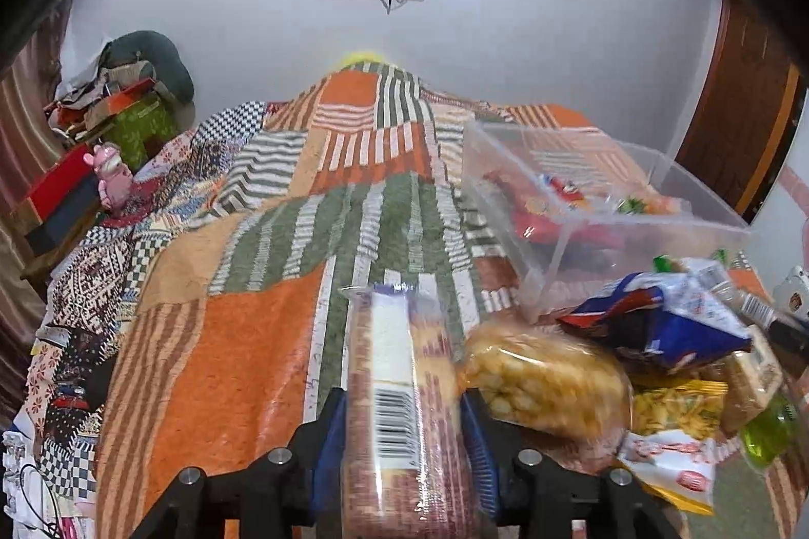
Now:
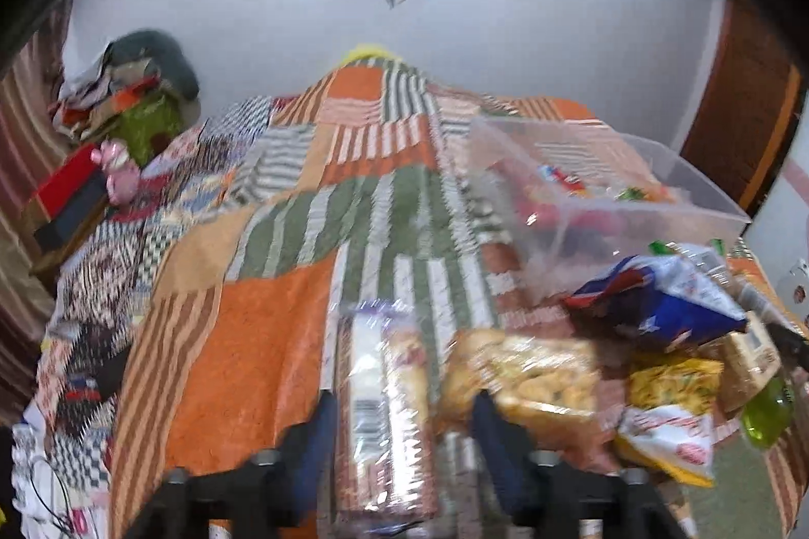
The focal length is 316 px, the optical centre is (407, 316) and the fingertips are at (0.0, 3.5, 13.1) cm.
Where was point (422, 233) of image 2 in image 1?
[414, 245]
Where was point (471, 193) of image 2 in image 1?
[465, 203]
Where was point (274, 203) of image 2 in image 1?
[263, 210]
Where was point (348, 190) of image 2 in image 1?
[338, 198]
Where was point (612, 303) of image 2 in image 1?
[614, 324]
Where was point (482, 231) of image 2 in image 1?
[477, 243]
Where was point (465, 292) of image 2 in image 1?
[458, 309]
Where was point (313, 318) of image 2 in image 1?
[299, 336]
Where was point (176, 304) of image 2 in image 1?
[161, 315]
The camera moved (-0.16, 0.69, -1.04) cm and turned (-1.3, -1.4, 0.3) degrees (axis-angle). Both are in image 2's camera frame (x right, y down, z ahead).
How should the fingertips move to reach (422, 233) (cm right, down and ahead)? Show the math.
Same point in image 1: (414, 245)
Lens distortion: small
Without the rotation = (414, 245) rotated by (1.3, 1.4, -0.3) degrees = (421, 237)
Disparity in y = 237 - 233 = 4 px, too small to triangulate
Depth by eye ≈ 24.1 cm
Right of the camera ≈ 1.2 cm
Down from the camera ≈ -6.6 cm
Offset = (right, down, depth) - fingertips = (1.2, -6.6, 24.1) - (0.0, 3.5, 13.1) = (1.2, -10.1, 11.0) cm
Would closing now pinch that exact spot? no
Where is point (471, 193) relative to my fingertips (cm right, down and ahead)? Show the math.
Same point in image 1: (465, 203)
Lens distortion: small
Without the rotation = (465, 203) rotated by (1.3, 1.4, -0.3) degrees = (473, 194)
Disparity in x = 473 - 471 = 2 px, too small to triangulate
Depth by eye ≈ 28.1 cm
Right of the camera ≈ 6.1 cm
Down from the camera ≈ -11.8 cm
Offset = (right, down, depth) - fingertips = (6.1, -11.8, 28.1) - (0.0, 3.5, 13.1) = (6.1, -15.3, 15.0) cm
Would closing now pinch that exact spot? no
